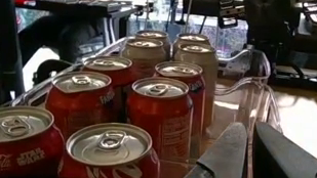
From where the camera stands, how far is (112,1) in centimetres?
247.3

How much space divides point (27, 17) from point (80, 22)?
42.7 centimetres

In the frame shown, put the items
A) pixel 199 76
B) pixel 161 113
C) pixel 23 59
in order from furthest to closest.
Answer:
pixel 23 59
pixel 199 76
pixel 161 113

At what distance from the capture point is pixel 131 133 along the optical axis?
241 millimetres

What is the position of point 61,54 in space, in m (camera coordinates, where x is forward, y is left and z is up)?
(2.953, 0.800, 0.293)

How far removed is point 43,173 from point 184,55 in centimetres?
27.5

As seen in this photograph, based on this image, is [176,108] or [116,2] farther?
[116,2]

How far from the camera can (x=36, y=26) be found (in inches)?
109.95

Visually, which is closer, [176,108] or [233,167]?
[233,167]

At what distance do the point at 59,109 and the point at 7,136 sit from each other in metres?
0.078

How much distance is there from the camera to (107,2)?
2.365 metres

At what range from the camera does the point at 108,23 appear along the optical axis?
2.555 metres

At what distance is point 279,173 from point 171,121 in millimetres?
237

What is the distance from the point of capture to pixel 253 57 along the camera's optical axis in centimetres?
67.1

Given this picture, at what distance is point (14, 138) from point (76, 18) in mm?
2757

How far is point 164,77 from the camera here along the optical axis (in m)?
0.361

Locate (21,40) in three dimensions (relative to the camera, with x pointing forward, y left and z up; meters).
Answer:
(2.716, 1.040, 0.376)

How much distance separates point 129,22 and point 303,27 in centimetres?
180.9

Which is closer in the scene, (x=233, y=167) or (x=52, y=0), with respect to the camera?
(x=233, y=167)

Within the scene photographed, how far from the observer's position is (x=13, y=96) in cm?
237.8

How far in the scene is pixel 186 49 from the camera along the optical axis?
0.472m

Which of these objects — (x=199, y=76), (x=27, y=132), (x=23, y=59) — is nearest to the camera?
(x=27, y=132)

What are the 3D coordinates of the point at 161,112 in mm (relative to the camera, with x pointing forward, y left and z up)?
(301, -4, -21)
